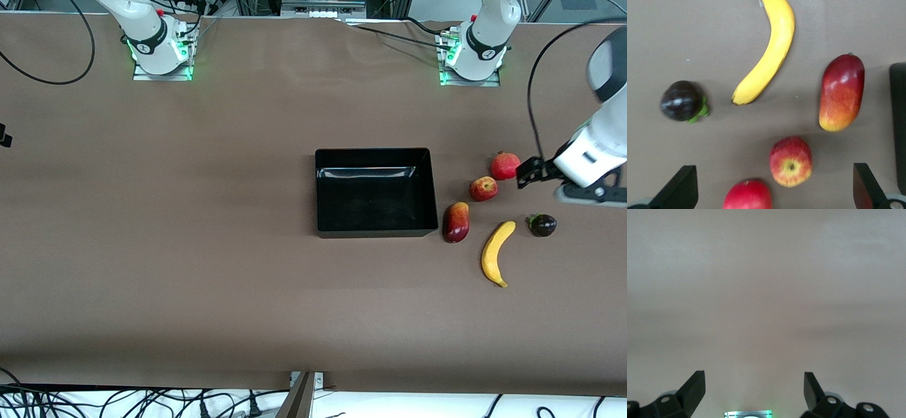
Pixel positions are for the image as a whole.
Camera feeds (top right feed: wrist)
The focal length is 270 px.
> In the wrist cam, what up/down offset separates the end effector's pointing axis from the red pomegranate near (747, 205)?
The red pomegranate near (747, 205) is 16 cm down.
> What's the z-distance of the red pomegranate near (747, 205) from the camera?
It's 39 cm away.
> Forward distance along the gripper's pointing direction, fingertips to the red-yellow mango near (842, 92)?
Estimated 22 cm.
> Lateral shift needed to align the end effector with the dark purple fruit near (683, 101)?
15 cm to the left, roughly.
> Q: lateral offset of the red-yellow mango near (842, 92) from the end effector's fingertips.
8 cm to the right or so.
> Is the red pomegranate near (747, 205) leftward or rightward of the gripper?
For the red pomegranate near (747, 205), it's left.
